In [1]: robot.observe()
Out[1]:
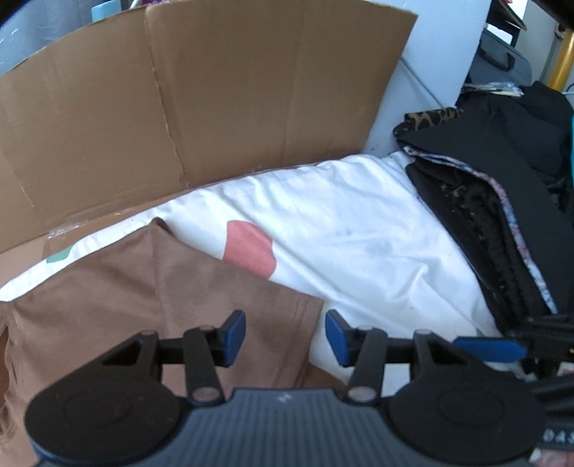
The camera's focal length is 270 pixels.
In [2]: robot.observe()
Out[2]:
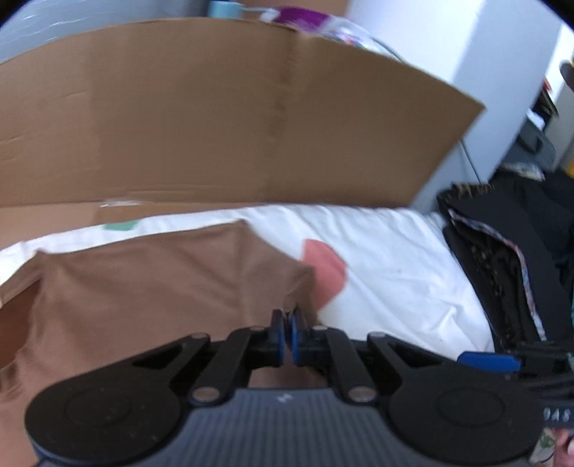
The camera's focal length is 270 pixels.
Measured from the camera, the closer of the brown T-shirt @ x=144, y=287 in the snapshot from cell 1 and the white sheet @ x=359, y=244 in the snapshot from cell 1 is the brown T-shirt.
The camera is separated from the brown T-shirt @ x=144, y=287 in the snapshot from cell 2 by 19.6 centimetres.
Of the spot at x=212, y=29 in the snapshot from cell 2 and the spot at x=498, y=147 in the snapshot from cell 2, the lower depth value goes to the spot at x=212, y=29 in the snapshot from cell 2.
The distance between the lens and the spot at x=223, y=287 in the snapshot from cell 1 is 19.3 centimetres.
